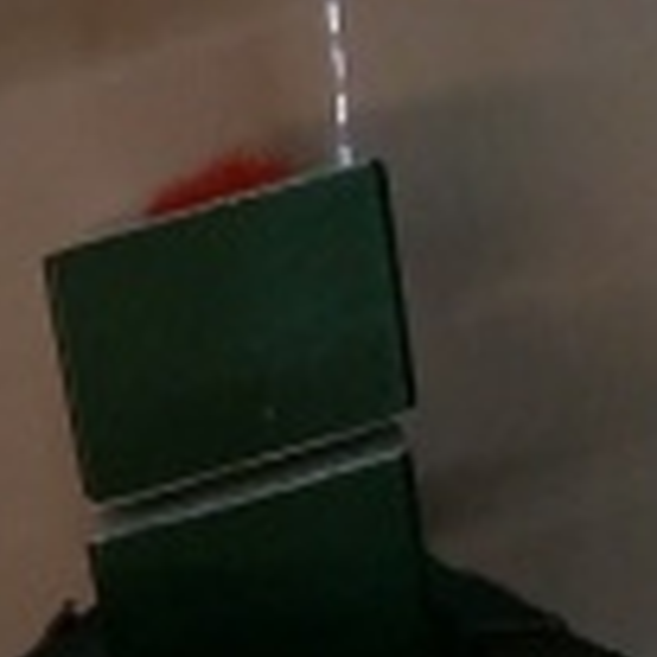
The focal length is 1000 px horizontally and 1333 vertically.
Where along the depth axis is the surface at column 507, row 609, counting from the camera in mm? Close to 121 mm.
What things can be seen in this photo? dark green blocky shapes, a red blurry patch, a thin bright broken line, dark shapes at the bottom
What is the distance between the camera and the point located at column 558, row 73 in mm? The camera is 171 mm from the point located at column 558, row 73.
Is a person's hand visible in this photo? no
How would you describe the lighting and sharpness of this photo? The photo is dim and blurry, with little fine detail.
